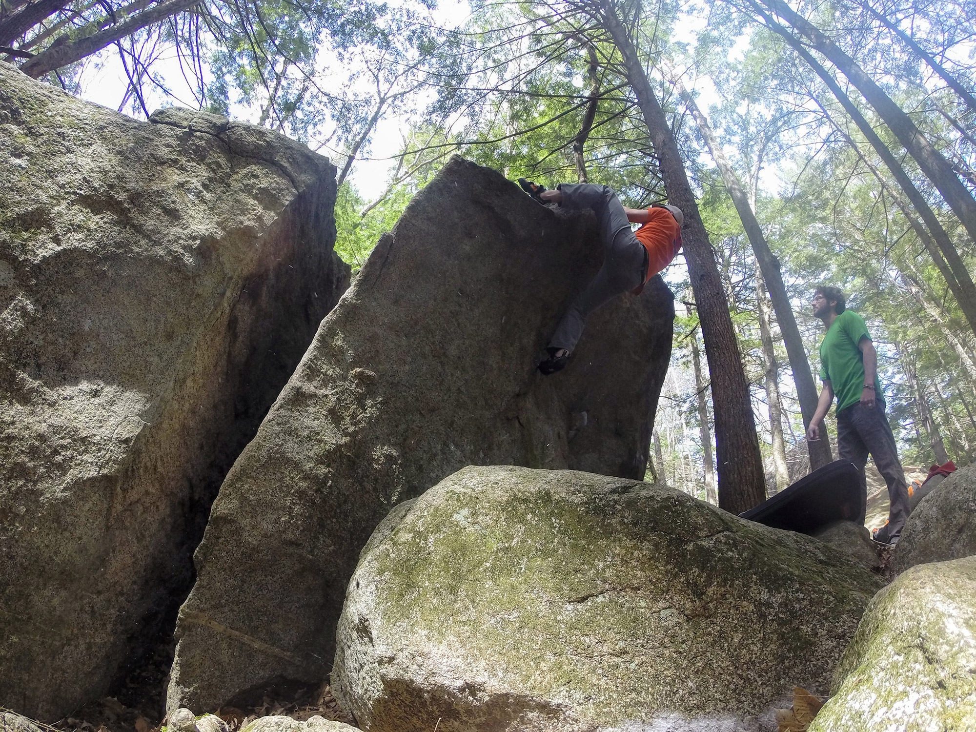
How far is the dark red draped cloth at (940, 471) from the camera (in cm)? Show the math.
Opposite edges: (923, 481), (956, 470)
Physical size: about 37.7 cm
Size in the image = sqrt((956 - 923)^2 + (481 - 470)^2) = 35 px
Focal length: about 590 px
Depth = focal length * physical size / size in the image = 590 * 37.7 / 35 = 635.5 cm
